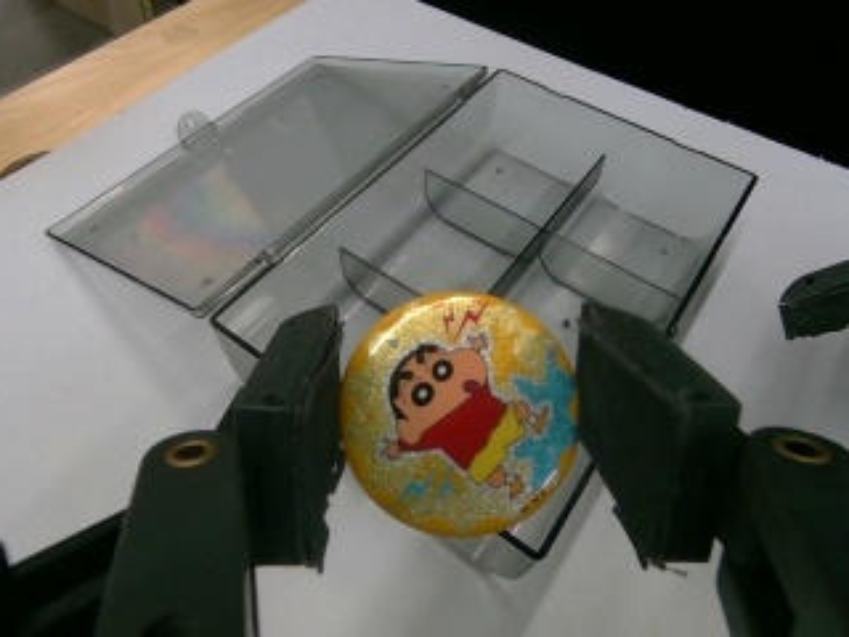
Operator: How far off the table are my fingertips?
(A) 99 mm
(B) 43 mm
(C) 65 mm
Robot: (A)
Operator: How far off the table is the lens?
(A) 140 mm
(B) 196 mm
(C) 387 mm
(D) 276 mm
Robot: (B)
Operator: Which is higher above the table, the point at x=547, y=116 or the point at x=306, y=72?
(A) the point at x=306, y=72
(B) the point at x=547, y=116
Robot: (B)
